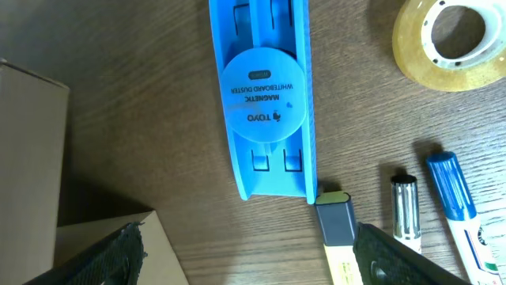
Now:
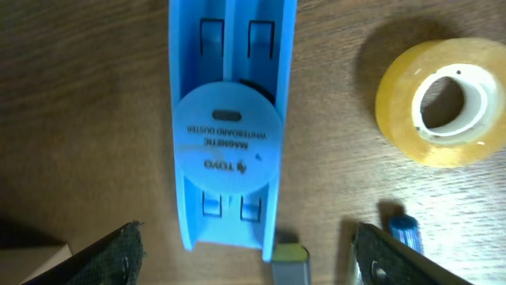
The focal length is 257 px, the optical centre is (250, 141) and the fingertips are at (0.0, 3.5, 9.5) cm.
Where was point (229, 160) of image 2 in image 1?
[266, 112]
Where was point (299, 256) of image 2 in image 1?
[341, 199]
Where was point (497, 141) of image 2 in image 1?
out of view
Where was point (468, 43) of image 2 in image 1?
out of view
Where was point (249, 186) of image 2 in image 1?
[285, 132]
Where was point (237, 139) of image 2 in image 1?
[270, 93]
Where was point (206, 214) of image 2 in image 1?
[256, 170]
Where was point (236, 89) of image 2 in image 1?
[263, 52]
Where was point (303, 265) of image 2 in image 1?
[345, 205]
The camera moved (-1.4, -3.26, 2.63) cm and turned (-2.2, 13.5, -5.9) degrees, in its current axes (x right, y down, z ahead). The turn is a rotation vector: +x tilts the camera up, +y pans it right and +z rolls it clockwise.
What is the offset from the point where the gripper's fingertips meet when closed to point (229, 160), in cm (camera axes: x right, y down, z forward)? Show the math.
Match in image 1: (266, 112)
Lens distortion: small
Without the rotation = (266, 112) rotated by (2.2, -13.5, 5.9) degrees = (208, 100)
Parallax in y = 100 - 160 = -60 px
Pixels from centre = 100 - 141 = -41 px
Depth = (focal length * move down - pixels from centre * move ahead) / parallax = (257 * (-3.26) - (-41) * 2.63) / (-60) = (-837.82 - (-107.83)) / (-60) = -729.99 / (-60) = 12.2 cm
Right of the camera = (x - centre x) * depth / focal length = (229 - 250) * 12.2 / 257 = -1.0 cm
Down from the camera = (y - centre y) * depth / focal length = (160 - 141) * 12.2 / 257 = 0.9 cm
From the fingertips = (right, down, depth) - fingertips = (-1.0, 0.9, 12.2) - (0.0, 3.5, 9.5) = (-1.0, -2.6, 2.7) cm
Between the fingers? no
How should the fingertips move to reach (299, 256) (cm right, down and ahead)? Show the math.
Match in image 1: (341, 199)
Lens distortion: small
Without the rotation = (341, 199) rotated by (2.2, -13.5, 5.9) degrees = (271, 192)
Parallax in y = 192 - 256 = -64 px
Pixels from centre = 192 - 141 = 51 px
Depth = (focal length * move down - pixels from centre * move ahead) / parallax = (257 * (-3.26) - 51 * 2.63) / (-64) = (-837.82 - 134.13) / (-64) = -971.95 / (-64) = 15.2 cm
Right of the camera = (x - centre x) * depth / focal length = (299 - 250) * 15.2 / 257 = 2.9 cm
Down from the camera = (y - centre y) * depth / focal length = (256 - 141) * 15.2 / 257 = 6.8 cm
From the fingertips = (right, down, depth) - fingertips = (2.9, 6.8, 15.2) - (0.0, 3.5, 9.5) = (2.9, 3.3, 5.7) cm
Between the fingers? no
